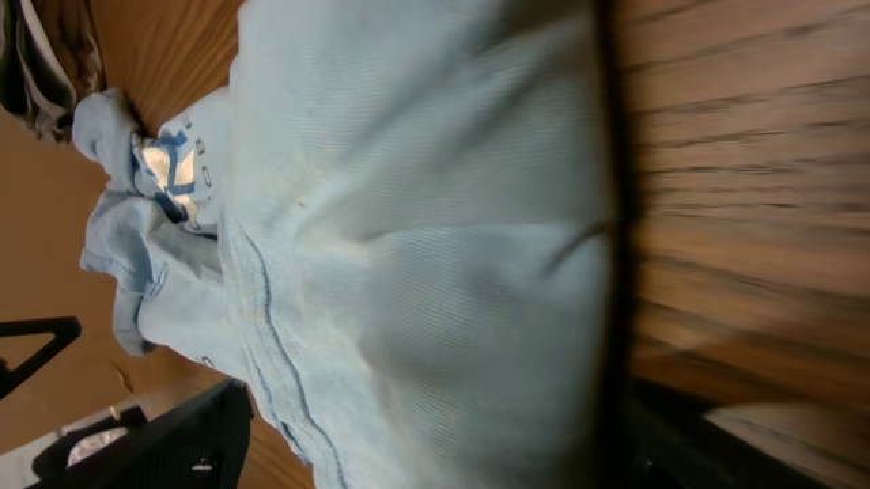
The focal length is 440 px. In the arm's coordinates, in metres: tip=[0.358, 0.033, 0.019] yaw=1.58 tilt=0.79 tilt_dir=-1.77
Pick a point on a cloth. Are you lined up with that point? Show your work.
Cloth: at (403, 283)
Going straight down, the gripper lands at: (430, 404)
Error right in the picture ≈ -0.007 m
Error up in the picture ≈ 0.027 m
Picture right, in the arm's axes = (cos(yaw), sin(yaw)) = (cos(1.58), sin(1.58)) = (-0.009, 1.000)
Picture up, in the arm's axes = (-sin(yaw), cos(yaw)) = (-1.000, -0.009)
Move = error right · picture right + error up · picture up = -0.007 · (-0.009, 1.000) + 0.027 · (-1.000, -0.009) = (-0.027, -0.007) m
Target = tip + move = (0.358, 0.033) + (-0.027, -0.007) = (0.331, 0.026) m
Distance to move = √((-0.027)² + (-0.007)²) = 0.028 m
Lined up (within 0.02 m)? 0.028 ≥ 0.02, so no
